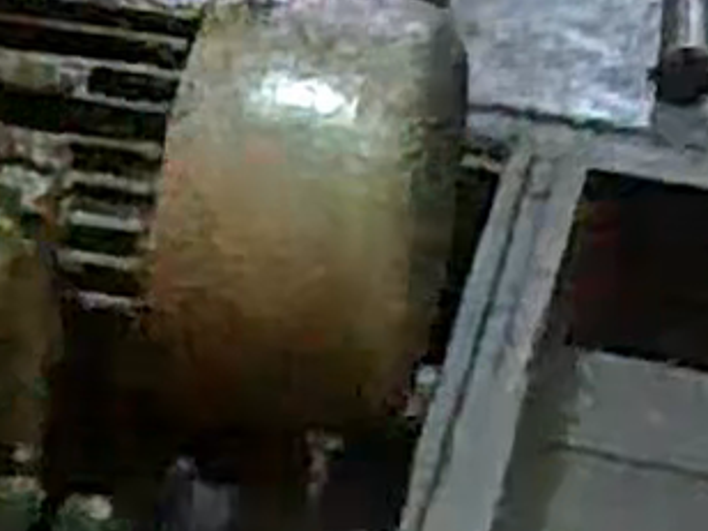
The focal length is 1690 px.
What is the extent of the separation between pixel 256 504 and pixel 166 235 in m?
0.262

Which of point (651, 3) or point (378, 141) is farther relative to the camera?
point (651, 3)

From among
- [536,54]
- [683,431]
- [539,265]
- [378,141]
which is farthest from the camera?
[536,54]

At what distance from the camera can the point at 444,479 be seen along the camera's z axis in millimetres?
617

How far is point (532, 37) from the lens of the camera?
881mm

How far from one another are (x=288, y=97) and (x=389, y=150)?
3.9 cm

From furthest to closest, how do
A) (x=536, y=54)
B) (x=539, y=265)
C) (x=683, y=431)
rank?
(x=536, y=54)
(x=683, y=431)
(x=539, y=265)

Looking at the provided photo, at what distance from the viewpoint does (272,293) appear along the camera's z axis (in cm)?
58.7

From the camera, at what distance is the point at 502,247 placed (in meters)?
0.720

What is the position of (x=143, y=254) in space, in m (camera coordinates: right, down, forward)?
(-0.074, -0.004, 0.591)

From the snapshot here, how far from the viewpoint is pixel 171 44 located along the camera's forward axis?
23.91 inches

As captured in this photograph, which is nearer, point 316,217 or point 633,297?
point 316,217

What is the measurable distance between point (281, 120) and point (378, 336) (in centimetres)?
8.1

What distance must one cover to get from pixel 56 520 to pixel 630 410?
0.275 metres

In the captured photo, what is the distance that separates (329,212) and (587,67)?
0.310 m

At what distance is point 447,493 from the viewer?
612 millimetres

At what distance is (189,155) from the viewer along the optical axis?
58.6 centimetres

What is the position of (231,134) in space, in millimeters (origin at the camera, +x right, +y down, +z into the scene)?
(-43, -45, 587)

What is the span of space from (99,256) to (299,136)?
0.083 metres

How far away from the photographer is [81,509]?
26.38 inches

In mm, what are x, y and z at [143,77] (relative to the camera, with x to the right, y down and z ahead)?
(-74, -67, 599)

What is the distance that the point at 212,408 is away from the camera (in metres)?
0.812
